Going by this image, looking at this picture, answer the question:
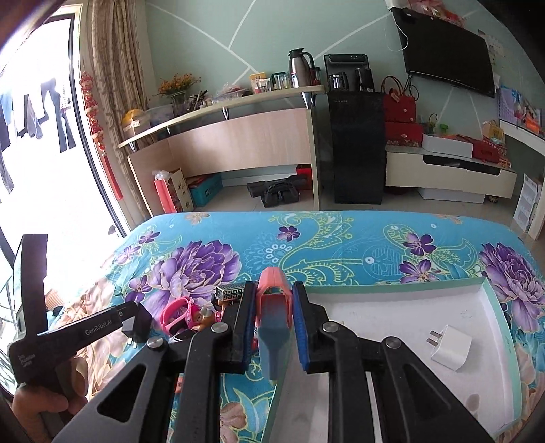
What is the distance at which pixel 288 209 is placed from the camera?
1.27 m

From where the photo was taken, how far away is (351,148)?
1077mm

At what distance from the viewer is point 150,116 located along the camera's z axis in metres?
1.15

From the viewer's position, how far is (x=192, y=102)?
1362mm

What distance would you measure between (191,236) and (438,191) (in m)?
1.53

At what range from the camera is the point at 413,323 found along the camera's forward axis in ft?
0.65

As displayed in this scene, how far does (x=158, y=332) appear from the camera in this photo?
0.25 metres

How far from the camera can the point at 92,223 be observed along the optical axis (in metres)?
1.39

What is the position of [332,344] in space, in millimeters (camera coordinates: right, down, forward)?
(22, 40, 67)

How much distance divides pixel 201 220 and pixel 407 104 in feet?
4.73

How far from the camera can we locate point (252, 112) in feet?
4.68

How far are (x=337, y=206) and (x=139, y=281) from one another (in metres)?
1.19

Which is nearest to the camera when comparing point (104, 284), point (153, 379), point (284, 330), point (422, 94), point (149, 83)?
point (153, 379)

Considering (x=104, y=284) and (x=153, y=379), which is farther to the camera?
(x=104, y=284)

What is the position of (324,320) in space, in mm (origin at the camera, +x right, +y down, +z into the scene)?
(23, 37, 82)

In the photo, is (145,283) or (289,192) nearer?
(145,283)

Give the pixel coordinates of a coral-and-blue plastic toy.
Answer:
[274,317]

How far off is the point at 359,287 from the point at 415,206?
1.26 m
